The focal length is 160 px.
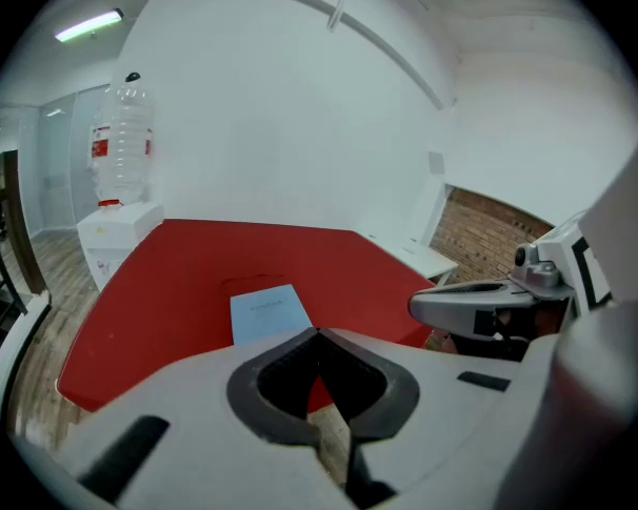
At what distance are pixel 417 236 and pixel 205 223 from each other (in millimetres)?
1803

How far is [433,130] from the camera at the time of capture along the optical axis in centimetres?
103.8

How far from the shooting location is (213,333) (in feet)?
0.825

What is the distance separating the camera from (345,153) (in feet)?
2.787

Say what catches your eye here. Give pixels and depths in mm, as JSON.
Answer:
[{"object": "notebook", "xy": [271, 311], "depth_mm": 329}]

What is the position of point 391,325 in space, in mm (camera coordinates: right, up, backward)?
(198, -194, -395)

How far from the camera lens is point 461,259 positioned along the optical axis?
4.198 feet

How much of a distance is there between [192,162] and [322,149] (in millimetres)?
665

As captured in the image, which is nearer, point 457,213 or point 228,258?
point 228,258

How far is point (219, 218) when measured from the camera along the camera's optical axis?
730 mm

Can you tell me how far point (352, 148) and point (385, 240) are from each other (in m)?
0.706

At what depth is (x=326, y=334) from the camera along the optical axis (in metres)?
0.100

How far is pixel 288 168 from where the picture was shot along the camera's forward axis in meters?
0.764

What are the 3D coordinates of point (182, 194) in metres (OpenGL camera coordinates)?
(-0.644, 0.288, -0.583)

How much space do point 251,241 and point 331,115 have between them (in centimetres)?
79.5

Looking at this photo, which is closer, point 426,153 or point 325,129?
point 325,129

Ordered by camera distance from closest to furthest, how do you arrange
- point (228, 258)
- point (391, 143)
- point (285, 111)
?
point (228, 258), point (285, 111), point (391, 143)

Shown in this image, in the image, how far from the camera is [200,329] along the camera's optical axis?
0.248m
